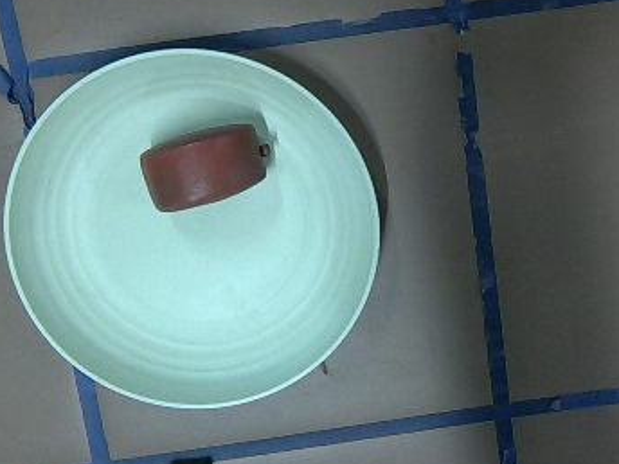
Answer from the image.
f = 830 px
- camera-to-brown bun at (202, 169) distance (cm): 42.5
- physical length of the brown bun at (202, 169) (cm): 6.6
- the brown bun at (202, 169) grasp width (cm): 3.6
